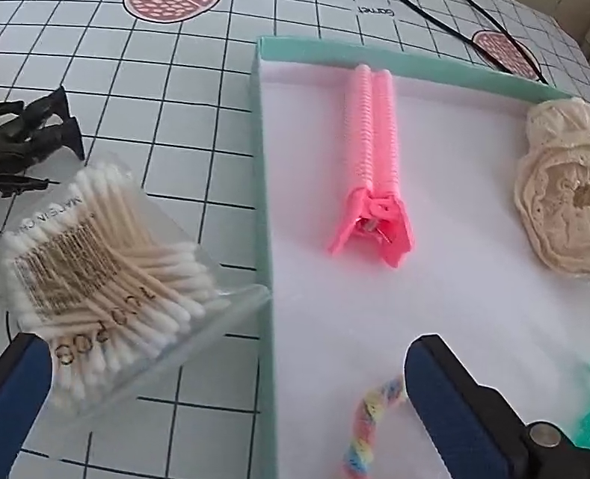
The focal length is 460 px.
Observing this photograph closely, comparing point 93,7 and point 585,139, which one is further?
point 93,7

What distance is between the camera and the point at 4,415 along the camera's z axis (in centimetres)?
7.2

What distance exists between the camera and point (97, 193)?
0.159 metres

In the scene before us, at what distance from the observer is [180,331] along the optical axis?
14.3cm

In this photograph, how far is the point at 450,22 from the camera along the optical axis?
327mm

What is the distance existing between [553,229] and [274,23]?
210 millimetres

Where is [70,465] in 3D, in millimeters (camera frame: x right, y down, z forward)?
(-78, 85, 139)

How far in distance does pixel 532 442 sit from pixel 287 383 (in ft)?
0.366

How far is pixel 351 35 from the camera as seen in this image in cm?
28.6

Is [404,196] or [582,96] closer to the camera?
[404,196]

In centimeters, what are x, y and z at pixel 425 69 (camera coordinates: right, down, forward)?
(7.8, -9.6, 24.6)

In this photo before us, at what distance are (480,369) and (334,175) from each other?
11.4 centimetres

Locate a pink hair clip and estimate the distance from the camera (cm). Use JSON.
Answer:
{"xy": [369, 164], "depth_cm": 19.8}

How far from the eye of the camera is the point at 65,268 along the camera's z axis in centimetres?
14.4

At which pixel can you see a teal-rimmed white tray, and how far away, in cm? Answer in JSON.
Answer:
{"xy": [263, 178], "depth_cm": 17.9}

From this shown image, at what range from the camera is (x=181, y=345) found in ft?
0.470

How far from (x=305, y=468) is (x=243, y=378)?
0.139 feet

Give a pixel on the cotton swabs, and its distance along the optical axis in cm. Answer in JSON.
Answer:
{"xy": [107, 283], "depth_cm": 14.4}

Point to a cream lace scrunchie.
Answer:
(579,199)

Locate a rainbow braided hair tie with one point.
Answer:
(383,476)

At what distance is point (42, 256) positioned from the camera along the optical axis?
5.58 inches
